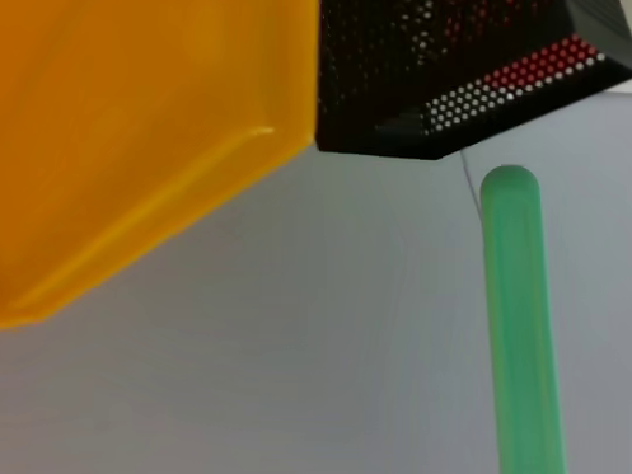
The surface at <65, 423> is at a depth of 0.33 m.
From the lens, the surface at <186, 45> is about 0.16 m away.
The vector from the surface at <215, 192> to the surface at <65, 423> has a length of 0.20 m.
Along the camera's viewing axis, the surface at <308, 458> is 0.40 m out.
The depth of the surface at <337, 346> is 0.43 m.
